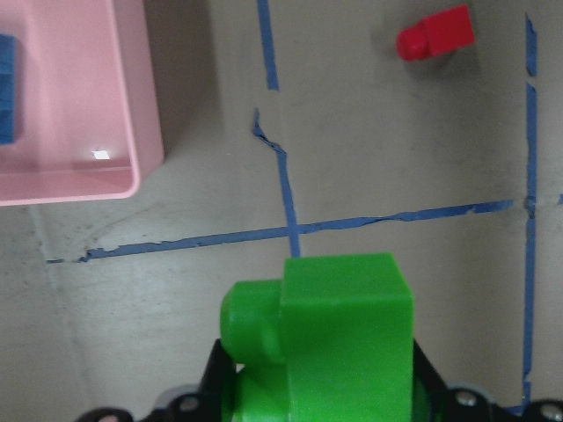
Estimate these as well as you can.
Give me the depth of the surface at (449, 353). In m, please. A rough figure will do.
The depth is 0.44m.
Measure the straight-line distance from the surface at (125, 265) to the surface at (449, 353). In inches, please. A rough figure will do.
roughly 14in
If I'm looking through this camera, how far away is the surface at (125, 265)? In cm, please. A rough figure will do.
Close to 41cm.
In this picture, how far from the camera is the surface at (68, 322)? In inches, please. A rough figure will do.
17in or so.
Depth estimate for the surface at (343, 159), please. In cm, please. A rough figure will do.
39cm from the camera.
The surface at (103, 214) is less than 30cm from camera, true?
no
